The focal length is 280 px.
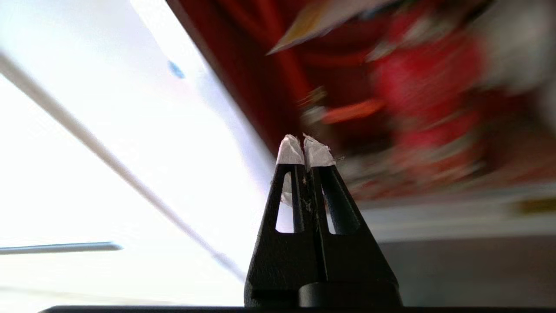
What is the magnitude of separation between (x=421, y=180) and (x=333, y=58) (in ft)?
0.714

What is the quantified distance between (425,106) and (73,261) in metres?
2.200

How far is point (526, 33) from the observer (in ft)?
0.867

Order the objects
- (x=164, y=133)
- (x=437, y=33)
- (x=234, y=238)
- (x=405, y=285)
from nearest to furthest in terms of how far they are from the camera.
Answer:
(x=437, y=33), (x=405, y=285), (x=164, y=133), (x=234, y=238)

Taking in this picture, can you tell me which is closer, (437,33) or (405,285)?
(437,33)

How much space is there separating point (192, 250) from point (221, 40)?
3.269 ft

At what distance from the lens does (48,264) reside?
1.991 meters

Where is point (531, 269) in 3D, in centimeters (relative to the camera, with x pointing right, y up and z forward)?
(36.9, -16.4, 41.7)

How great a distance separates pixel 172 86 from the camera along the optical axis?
623mm

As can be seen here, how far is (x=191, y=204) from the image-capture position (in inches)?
37.59

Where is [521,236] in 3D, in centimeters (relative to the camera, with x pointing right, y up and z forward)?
(32.0, -10.4, 37.6)

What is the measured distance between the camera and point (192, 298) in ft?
5.316

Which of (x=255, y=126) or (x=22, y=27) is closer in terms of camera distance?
(x=255, y=126)

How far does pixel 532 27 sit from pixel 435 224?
25.3 centimetres

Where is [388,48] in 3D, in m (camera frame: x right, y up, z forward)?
(0.122, 0.124, 0.319)

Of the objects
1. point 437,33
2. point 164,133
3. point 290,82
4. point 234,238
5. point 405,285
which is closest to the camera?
point 437,33

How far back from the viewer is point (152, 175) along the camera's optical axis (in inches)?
35.11

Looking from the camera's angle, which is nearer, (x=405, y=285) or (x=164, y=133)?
(x=405, y=285)

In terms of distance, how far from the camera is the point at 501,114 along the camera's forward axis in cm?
42.7

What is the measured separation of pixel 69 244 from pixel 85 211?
74.2 centimetres

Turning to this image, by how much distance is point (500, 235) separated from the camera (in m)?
0.382

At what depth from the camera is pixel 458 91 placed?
0.310 metres

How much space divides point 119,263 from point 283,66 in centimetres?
160.6
